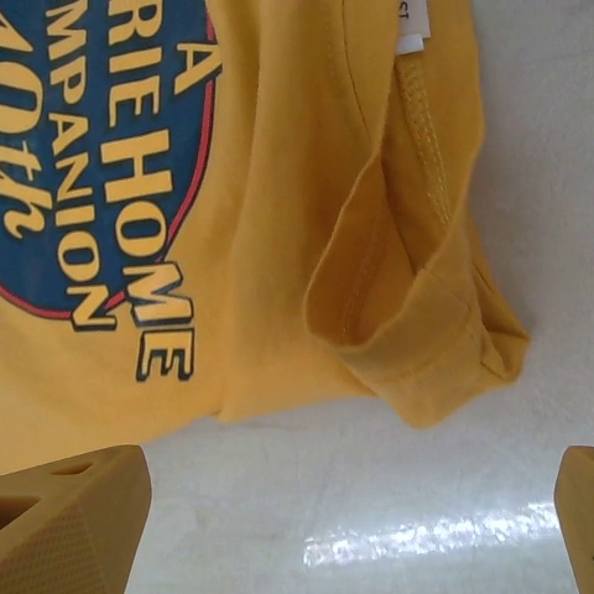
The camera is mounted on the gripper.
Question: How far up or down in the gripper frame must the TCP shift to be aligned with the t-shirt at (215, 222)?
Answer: up: 0.023 metres

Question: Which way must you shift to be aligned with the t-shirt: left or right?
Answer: left

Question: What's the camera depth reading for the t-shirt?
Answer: 0.156 metres

